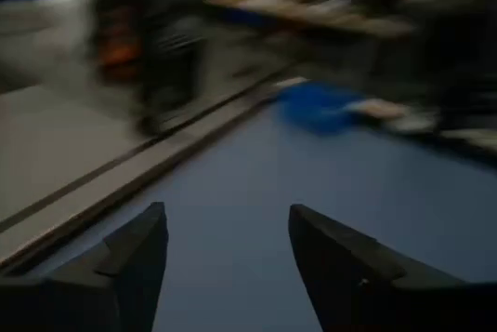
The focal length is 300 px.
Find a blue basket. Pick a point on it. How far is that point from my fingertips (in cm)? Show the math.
Where the fingertips would meet: at (232, 220), depth ≈ 11.0 cm
Blue basket: at (312, 100), depth ≈ 66.3 cm
Forward = object depth - fingertip depth = 66.3 - 11.0 = 55.3 cm
Right of the fingertips ≈ 22.8 cm
Down from the fingertips ≈ -16.6 cm
Distance = √(forward² + right² + down²) = √(55.3² + 22.8² + (-16.6)²) = 62.1 cm
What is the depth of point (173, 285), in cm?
33.2
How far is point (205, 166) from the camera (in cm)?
49.7
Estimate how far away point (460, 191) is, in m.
0.47
